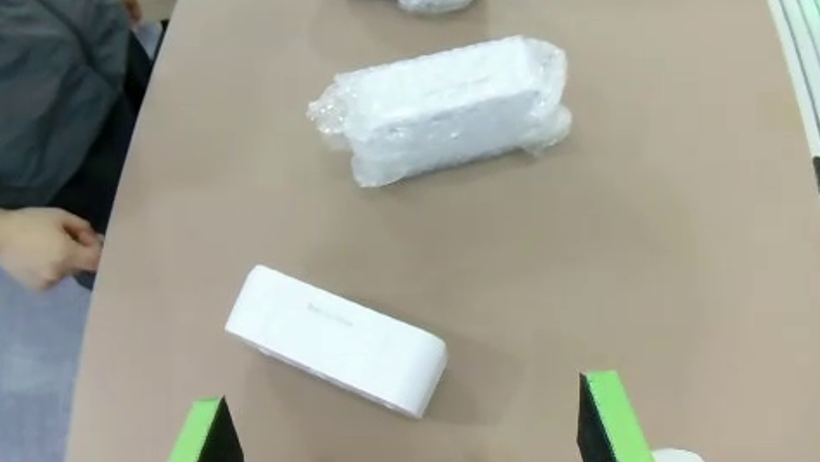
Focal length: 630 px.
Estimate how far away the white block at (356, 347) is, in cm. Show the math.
Real size ≈ 13.5 cm
Edges: (239, 295), (436, 383)
Apparent size = √((436 - 239)² + (383 - 295)²) = 216 px
Distance from the camera = focal length × real size / apparent size = 630 × 13.5 / 216 = 39.4 cm
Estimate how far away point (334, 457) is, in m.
0.41
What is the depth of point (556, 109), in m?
0.43
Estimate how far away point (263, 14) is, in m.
0.57
